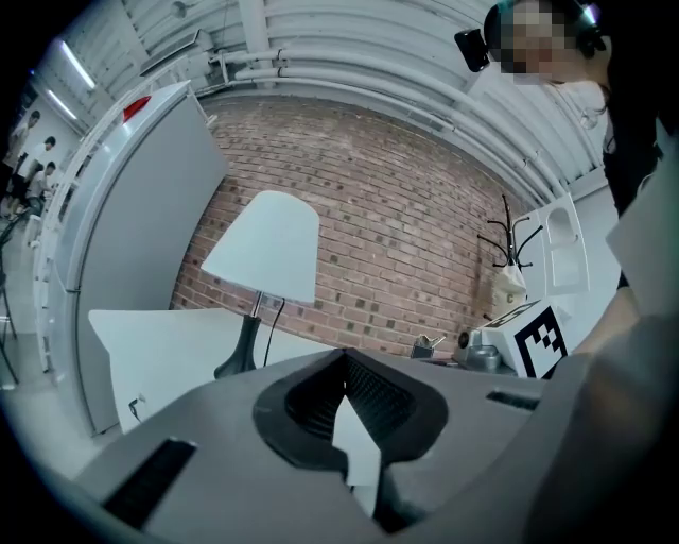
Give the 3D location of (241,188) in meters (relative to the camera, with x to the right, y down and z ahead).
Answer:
(-0.595, -0.489, 0.807)

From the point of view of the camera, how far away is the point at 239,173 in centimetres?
82.2

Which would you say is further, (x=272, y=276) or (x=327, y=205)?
(x=327, y=205)

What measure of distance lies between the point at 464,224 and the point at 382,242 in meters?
0.64

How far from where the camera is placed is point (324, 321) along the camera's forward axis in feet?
2.42

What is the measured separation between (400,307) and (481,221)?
36.80 inches

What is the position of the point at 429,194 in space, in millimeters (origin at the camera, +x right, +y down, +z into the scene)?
(578, -495, 919)

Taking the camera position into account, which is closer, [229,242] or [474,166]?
[229,242]

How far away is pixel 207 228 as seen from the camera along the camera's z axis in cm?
75.0

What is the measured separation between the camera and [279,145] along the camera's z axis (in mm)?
882

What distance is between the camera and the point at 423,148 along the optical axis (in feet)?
3.29

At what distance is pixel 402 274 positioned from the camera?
0.81m

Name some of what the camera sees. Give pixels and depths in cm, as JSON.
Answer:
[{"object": "shade", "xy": [265, 247], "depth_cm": 22.4}]

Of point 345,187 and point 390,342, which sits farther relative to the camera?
point 345,187

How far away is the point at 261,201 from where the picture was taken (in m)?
0.25

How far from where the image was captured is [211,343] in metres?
0.35

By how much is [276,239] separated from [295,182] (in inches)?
30.76

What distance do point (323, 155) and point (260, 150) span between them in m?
0.44
